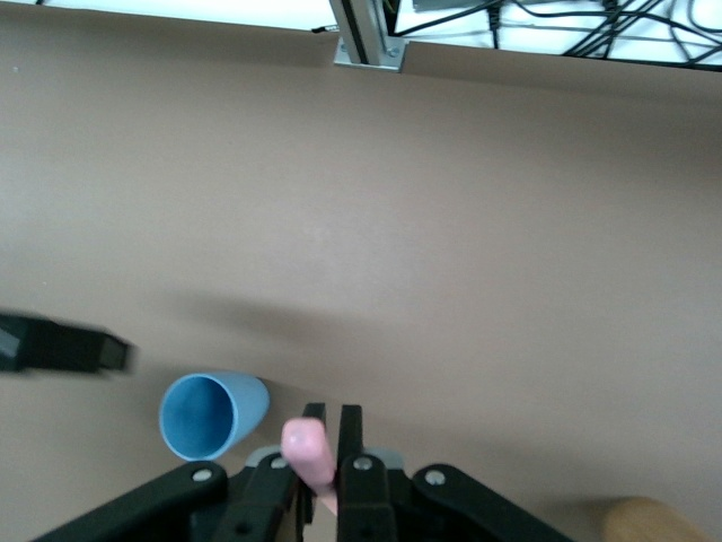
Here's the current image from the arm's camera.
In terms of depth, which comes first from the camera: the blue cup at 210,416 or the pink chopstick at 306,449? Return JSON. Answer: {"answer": "pink chopstick"}
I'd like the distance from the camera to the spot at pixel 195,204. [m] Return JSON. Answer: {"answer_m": 0.542}
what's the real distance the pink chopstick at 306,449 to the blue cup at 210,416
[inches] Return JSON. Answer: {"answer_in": 16.0}
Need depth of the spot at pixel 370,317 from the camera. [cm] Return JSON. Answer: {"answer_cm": 48.5}
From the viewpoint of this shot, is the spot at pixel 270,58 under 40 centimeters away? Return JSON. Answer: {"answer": false}
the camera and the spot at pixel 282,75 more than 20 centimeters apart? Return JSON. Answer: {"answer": true}
